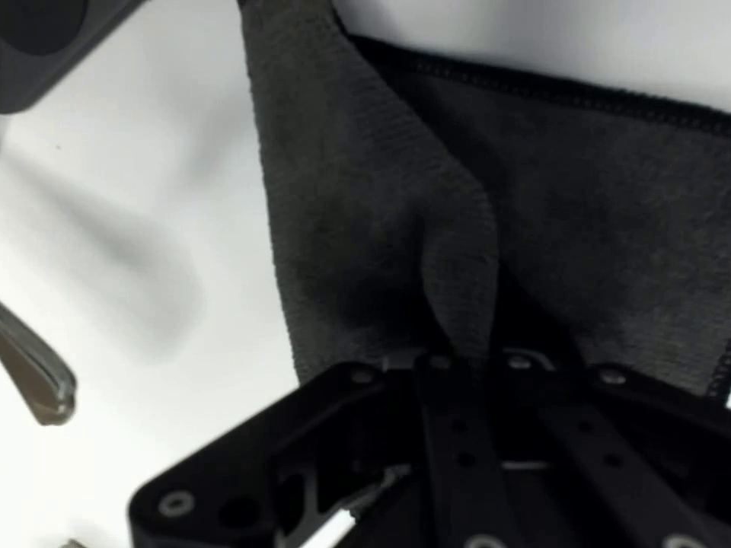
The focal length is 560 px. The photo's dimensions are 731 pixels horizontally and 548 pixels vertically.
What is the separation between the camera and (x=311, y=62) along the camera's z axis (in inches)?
6.17

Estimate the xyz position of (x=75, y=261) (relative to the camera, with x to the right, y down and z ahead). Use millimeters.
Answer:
(-105, -5, 198)

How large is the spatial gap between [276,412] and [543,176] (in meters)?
0.109

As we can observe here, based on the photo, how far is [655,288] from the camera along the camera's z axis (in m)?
0.169

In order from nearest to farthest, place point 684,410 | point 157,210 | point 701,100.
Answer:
point 684,410
point 701,100
point 157,210

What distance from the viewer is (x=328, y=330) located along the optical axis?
16.8cm

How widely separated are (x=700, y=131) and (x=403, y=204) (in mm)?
85

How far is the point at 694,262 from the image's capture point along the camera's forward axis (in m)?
0.166

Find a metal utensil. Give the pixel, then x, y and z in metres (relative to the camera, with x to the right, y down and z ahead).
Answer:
(30,373), at (-0.088, 0.026, 0.143)

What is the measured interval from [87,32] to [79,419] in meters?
0.143

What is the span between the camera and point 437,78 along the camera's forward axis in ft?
0.543

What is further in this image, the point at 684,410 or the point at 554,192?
the point at 554,192

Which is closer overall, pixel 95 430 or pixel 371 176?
pixel 371 176

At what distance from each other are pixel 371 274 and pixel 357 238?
0.037 feet

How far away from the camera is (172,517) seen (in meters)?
0.081

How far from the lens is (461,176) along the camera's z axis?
0.509 feet

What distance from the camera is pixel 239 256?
0.187 meters

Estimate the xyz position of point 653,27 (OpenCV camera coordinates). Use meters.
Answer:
(0.076, -0.065, 0.151)
